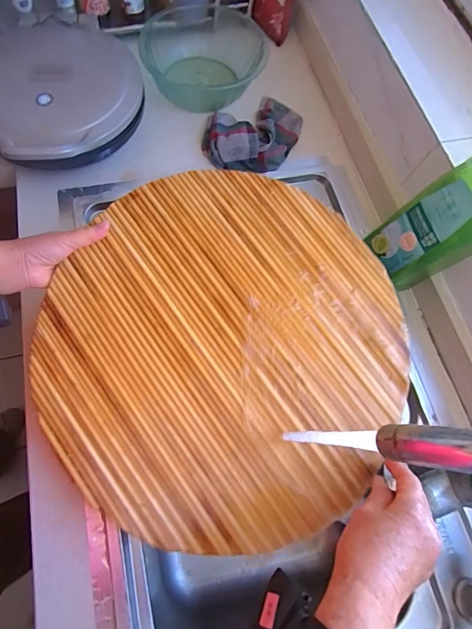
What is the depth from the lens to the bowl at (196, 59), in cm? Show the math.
Edges: (138, 52), (268, 52)
Physical size across the view ≈ 24.1 cm
Size in the image = 268 - 138 = 130 px
Focal length ≈ 380 px
Depth = focal length × physical size / size in the image = 380 × 24.1 / 130 = 70.4 cm
